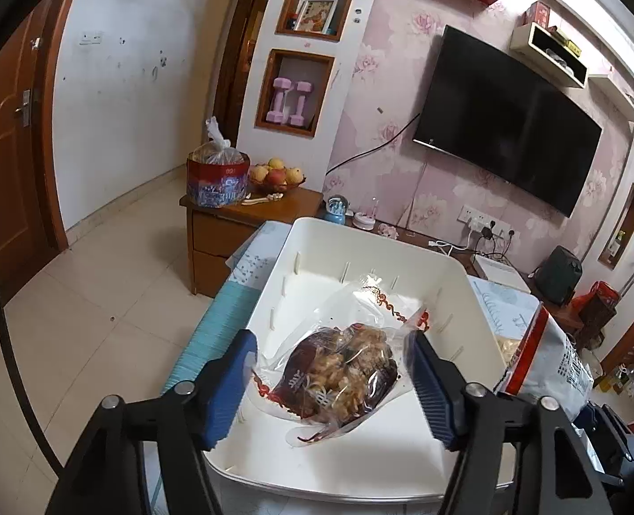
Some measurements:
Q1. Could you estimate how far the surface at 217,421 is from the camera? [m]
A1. about 0.065 metres

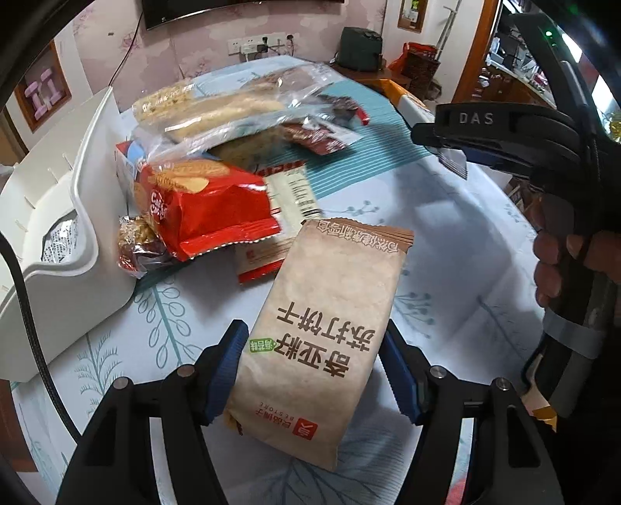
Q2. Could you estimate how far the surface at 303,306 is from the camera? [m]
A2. about 0.105 metres

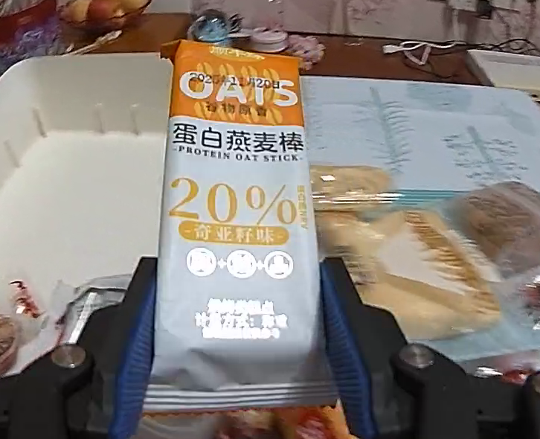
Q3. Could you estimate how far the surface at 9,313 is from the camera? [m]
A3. about 0.285 metres

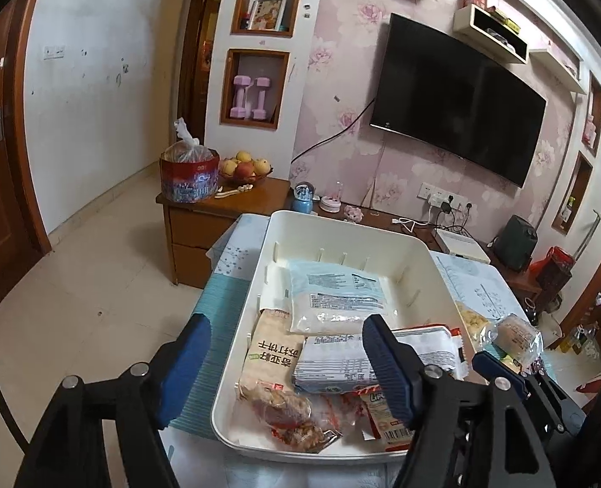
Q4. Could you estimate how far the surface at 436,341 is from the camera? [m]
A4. about 0.200 metres

